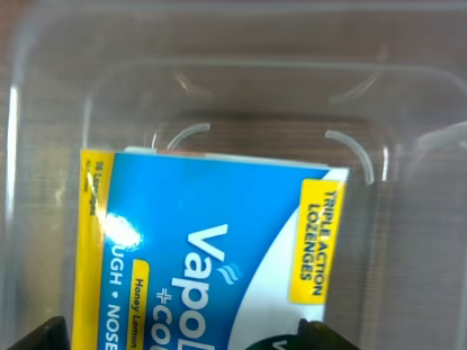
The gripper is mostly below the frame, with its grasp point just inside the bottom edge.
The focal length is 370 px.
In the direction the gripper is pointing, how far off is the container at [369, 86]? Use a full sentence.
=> In the gripper's forward direction, the gap from the tips to the container at [369, 86] measures 10.5 cm.
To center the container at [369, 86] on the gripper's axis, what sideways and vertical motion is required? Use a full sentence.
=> The alignment correction needed for the container at [369, 86] in the tool frame is 8.2 cm to the right and 5.0 cm up.
